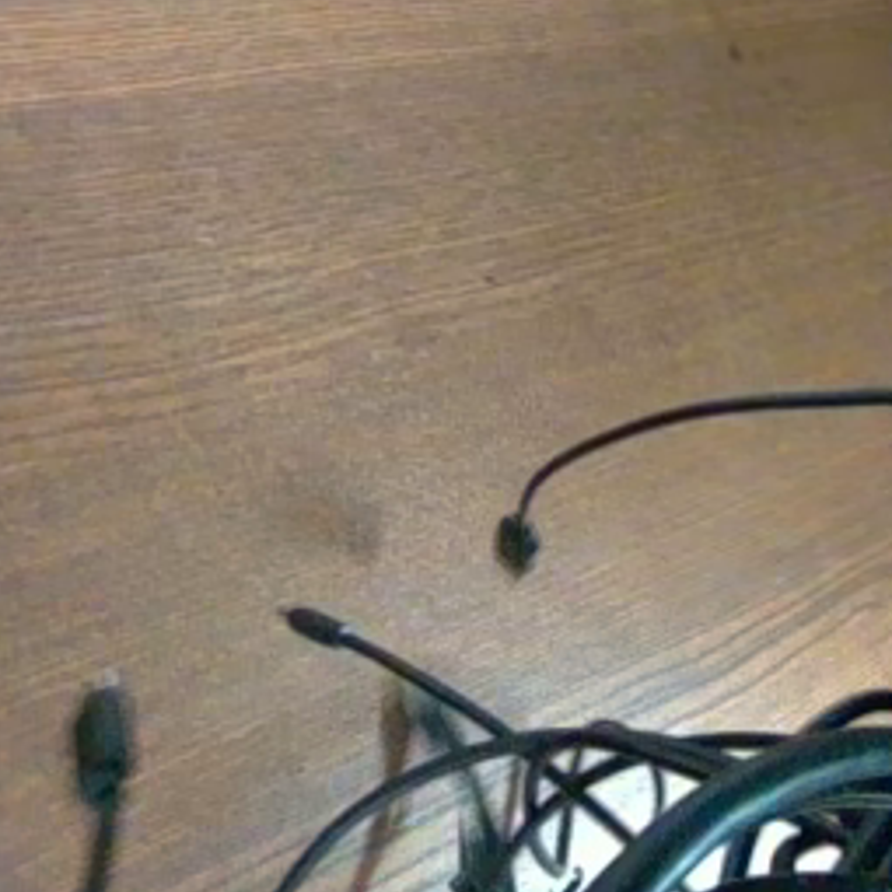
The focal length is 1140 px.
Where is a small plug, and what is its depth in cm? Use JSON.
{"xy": [106, 715], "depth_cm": 32.5}
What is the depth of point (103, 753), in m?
0.323
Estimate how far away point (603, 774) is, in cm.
40.7
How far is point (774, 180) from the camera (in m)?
0.538
